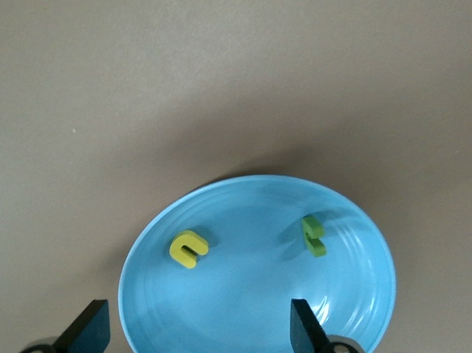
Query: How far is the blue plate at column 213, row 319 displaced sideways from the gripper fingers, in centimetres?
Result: 0.5 cm right
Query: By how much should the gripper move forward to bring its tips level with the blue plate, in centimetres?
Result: 7.5 cm
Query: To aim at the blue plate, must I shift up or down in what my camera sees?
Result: down
